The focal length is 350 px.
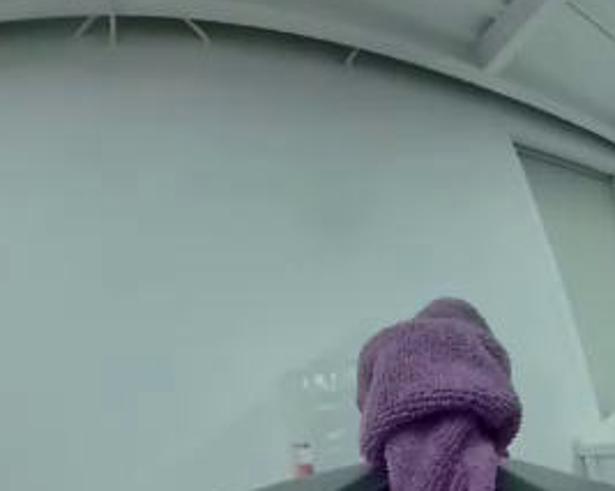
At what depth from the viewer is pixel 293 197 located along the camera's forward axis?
4.297ft

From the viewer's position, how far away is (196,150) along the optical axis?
1.308 m

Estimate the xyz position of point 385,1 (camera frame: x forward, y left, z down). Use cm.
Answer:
(154.5, -30.3, -122.1)

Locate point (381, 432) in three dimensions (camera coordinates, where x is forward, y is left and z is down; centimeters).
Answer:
(9.1, -1.9, 5.4)

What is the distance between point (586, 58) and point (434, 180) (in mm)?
1557

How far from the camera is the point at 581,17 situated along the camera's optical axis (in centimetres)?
142.4

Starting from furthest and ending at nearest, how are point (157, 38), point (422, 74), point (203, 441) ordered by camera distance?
1. point (422, 74)
2. point (157, 38)
3. point (203, 441)

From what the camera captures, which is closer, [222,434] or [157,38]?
[222,434]

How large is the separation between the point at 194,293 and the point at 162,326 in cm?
13.2

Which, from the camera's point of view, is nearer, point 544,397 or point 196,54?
point 544,397

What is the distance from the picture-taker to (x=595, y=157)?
2216 mm

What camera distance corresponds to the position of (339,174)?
140.4 centimetres

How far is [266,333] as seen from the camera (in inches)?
42.41

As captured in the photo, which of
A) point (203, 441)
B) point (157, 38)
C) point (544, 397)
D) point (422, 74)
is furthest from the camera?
point (422, 74)

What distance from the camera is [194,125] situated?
1.353 meters

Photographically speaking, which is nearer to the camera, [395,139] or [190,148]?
[190,148]

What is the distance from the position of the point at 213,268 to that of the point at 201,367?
0.303 meters

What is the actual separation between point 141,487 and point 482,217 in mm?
1635

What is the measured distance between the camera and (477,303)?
4.173ft

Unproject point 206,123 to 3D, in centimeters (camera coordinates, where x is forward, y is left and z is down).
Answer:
(137.0, 39.8, -46.1)

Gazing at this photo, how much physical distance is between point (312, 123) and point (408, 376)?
150.3 cm

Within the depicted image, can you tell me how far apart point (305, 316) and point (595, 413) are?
4.741ft

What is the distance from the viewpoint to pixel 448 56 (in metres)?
1.616
